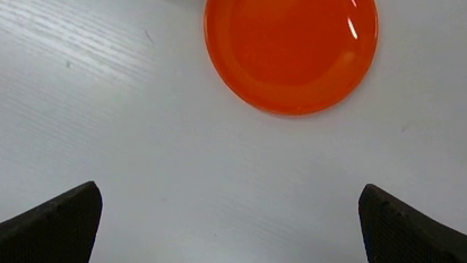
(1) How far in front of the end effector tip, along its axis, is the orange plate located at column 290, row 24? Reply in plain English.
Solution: 0.241 m or so.
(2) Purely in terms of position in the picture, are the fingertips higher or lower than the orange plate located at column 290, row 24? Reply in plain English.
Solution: In the picture, the fingertips appear lower than the orange plate located at column 290, row 24.
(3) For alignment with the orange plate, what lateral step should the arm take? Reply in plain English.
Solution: Something like 0.042 m to the right.
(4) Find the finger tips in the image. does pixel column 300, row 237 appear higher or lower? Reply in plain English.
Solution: Pixel column 300, row 237 is lower in the image.
